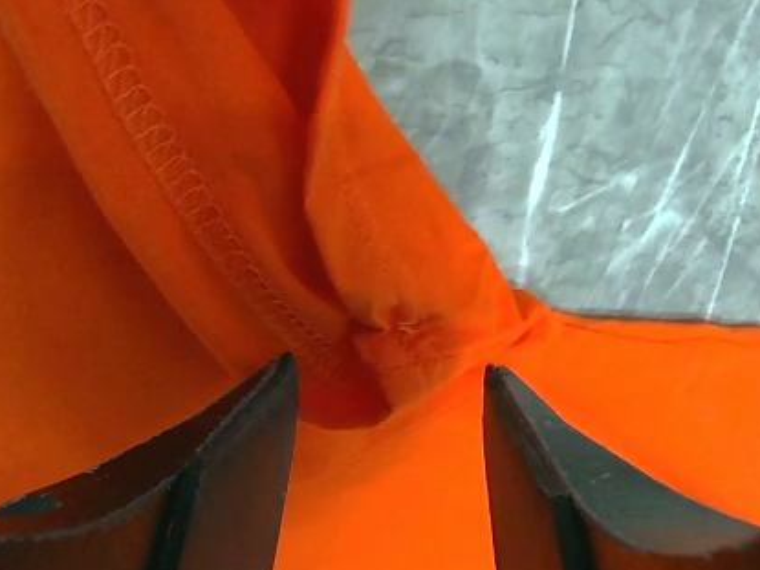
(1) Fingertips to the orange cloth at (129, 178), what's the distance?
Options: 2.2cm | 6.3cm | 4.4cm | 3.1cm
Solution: 6.3cm
